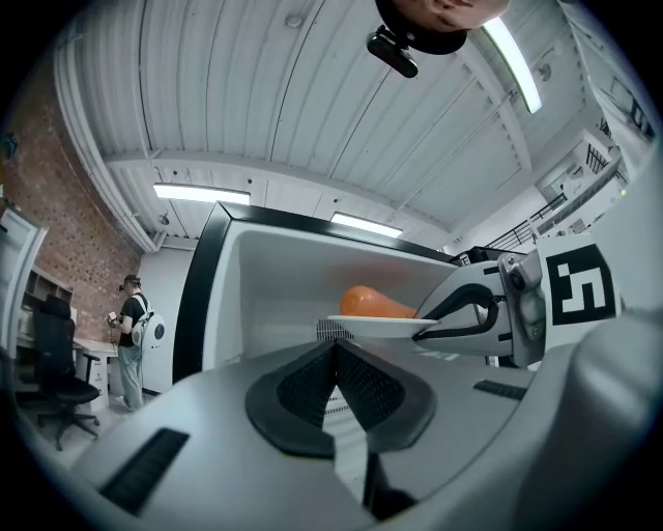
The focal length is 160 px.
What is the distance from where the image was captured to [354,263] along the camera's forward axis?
0.648 ft

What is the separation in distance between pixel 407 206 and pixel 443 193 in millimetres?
647

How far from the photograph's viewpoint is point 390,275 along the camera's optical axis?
235 mm

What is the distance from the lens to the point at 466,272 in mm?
133

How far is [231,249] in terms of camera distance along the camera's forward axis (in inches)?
4.70

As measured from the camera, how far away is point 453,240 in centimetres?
296.5

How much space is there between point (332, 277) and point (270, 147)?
1841 mm

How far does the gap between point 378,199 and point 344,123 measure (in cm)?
108.0

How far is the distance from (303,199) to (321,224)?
7.052 feet

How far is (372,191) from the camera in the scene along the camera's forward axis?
205.6 cm

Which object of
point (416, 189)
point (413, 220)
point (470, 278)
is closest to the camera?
point (470, 278)

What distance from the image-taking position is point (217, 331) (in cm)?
9.1

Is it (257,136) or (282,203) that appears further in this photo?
(282,203)

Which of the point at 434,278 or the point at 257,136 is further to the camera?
the point at 257,136

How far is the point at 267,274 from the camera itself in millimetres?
192

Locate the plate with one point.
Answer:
[378,326]

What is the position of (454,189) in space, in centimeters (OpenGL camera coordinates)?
(194.6, 120.8, -199.5)

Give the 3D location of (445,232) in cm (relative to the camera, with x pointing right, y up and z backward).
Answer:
(233.2, 65.5, -278.5)
